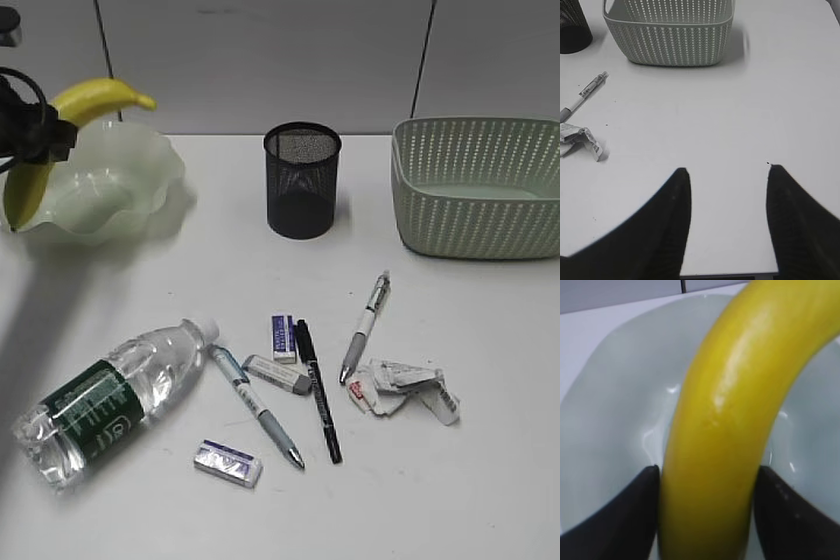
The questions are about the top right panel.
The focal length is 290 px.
Seen from the wrist camera, the basket at x=674, y=35 is offset from the fingertips by 3 inches to the left.
The forward offset of the basket at x=674, y=35 from the gripper's fingertips along the approach axis is 14 inches.
In the gripper's forward direction, the gap from the tips to the waste paper at x=571, y=140 measures 10 inches.
To bring the tool in line with the waste paper at x=571, y=140, nudge it left.
In the eye-in-hand camera, the up/down gap between the gripper's aim and the basket at x=674, y=35 is 1 inch up.
